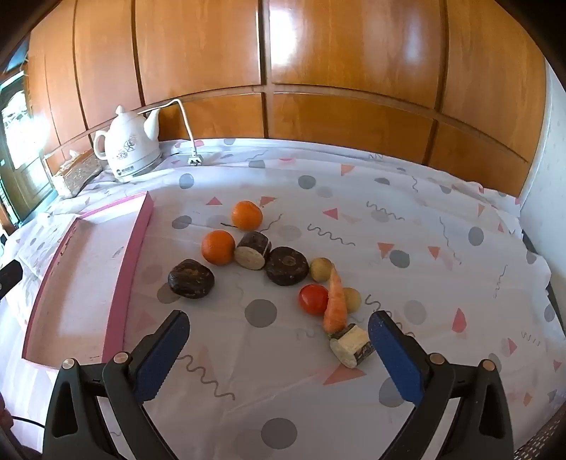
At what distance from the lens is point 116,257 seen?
24.6 centimetres

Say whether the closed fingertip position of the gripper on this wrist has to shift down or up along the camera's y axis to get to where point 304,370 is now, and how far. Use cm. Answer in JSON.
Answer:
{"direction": "down", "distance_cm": 6.6}

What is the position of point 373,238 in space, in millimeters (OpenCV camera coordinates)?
(130, -12, 278)

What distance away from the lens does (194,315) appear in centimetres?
19.6

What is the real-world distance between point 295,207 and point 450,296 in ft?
0.83

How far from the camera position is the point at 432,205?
1.047 ft

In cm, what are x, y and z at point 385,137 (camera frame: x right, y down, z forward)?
(23.9, -24.5, 39.8)

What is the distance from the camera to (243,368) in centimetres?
16.1

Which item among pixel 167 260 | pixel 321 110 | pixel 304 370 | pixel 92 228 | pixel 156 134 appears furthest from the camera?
pixel 156 134

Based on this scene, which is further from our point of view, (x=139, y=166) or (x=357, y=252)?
(x=139, y=166)

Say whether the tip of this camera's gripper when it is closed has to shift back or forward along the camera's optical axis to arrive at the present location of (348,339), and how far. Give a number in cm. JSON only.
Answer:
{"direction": "forward", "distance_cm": 2.5}

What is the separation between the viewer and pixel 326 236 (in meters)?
0.28

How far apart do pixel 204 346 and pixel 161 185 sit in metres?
0.33

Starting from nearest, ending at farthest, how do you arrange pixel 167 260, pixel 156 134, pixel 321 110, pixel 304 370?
1. pixel 304 370
2. pixel 167 260
3. pixel 321 110
4. pixel 156 134

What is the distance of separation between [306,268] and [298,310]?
4.4 cm

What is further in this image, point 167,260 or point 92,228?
point 92,228

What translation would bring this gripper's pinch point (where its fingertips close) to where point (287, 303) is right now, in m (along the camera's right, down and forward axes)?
(0.008, 0.019, 0.080)

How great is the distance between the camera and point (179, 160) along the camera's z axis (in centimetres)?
47.2

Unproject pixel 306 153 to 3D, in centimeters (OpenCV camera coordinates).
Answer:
(5.9, -19.9, 42.8)

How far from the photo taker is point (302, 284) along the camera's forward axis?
0.23 metres

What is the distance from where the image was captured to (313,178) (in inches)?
14.37

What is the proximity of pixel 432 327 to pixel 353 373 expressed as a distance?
4.17 inches

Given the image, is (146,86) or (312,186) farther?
(146,86)

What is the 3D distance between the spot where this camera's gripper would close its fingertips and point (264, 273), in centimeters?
10.9

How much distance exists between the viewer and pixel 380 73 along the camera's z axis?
29.9cm

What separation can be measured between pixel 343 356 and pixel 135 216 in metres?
0.36

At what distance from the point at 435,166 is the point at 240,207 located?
0.47 metres
